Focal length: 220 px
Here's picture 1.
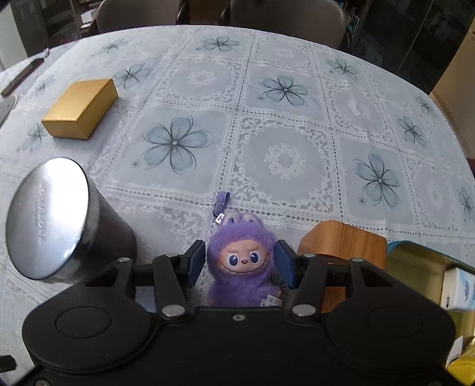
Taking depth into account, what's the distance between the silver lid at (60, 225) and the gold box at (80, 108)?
198 millimeters

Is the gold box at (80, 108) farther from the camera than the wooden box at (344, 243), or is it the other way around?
the gold box

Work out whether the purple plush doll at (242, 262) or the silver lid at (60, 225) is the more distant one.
the purple plush doll

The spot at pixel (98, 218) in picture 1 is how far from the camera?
109 millimeters

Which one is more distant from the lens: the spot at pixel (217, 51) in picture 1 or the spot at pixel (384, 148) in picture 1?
the spot at pixel (217, 51) in picture 1

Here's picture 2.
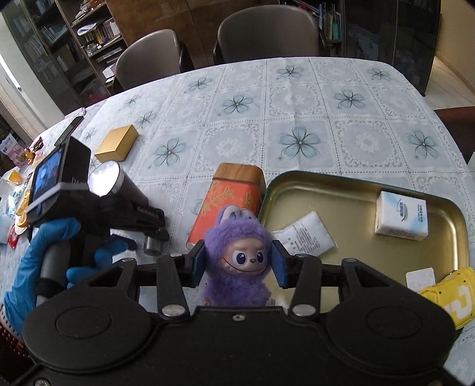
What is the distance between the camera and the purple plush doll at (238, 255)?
120 millimeters

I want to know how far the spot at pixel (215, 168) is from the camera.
374 millimeters

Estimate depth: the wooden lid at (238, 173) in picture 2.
275 millimeters

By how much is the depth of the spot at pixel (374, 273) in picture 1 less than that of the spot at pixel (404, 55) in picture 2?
1104 millimeters

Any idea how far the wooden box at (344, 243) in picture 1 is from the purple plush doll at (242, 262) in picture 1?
71 millimeters

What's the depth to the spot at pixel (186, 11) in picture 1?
673 millimeters

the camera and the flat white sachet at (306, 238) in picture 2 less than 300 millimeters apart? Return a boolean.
true

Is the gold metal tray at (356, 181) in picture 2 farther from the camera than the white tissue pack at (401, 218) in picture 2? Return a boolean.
true

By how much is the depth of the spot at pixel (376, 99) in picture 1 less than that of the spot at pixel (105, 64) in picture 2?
1241 millimeters

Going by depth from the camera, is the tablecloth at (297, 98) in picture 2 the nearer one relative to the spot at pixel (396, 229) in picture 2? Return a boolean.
false

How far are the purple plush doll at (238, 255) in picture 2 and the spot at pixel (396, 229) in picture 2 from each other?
223 millimeters

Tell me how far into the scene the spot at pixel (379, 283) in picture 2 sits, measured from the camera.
70 millimeters

